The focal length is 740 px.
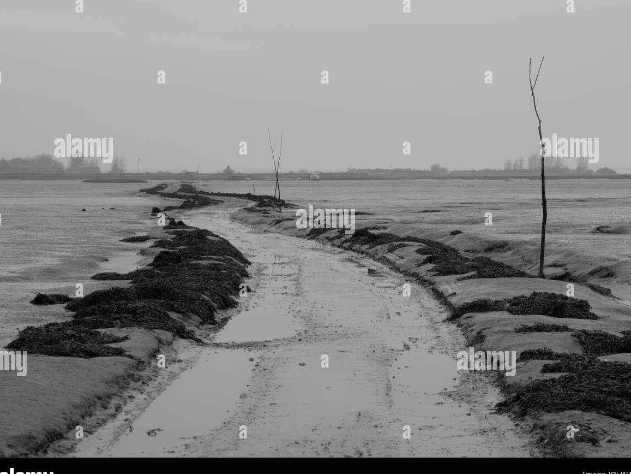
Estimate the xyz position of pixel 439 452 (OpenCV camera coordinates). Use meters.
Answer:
(1.45, 2.52, 8.64)

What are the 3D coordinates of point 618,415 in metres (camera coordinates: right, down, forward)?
(3.81, 2.25, 9.28)

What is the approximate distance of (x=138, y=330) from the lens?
14.6m

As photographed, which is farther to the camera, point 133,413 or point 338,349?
point 338,349

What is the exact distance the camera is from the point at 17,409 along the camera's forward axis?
30.8 ft

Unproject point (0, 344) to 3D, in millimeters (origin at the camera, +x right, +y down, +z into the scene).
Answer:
(-5757, 1958, 13637)

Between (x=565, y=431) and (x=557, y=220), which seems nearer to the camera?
(x=565, y=431)

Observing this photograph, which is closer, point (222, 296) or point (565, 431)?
point (565, 431)

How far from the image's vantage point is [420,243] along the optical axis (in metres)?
34.0

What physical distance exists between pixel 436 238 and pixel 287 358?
28654 mm

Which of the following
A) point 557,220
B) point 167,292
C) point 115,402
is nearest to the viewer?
point 115,402

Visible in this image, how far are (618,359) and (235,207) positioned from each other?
67.9 metres

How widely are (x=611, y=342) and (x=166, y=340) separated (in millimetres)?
8301

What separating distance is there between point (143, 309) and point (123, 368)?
4.37 meters

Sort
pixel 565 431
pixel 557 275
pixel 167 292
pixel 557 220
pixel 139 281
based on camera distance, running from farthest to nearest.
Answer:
1. pixel 557 220
2. pixel 557 275
3. pixel 139 281
4. pixel 167 292
5. pixel 565 431

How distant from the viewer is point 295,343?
15.0 m

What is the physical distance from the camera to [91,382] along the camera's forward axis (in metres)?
10.9

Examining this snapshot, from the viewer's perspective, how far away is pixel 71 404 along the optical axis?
987cm

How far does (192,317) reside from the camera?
17287 mm

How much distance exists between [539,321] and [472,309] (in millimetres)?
2355

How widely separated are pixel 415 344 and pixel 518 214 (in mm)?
47660

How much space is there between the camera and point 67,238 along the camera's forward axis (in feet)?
125

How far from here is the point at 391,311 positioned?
18924 mm
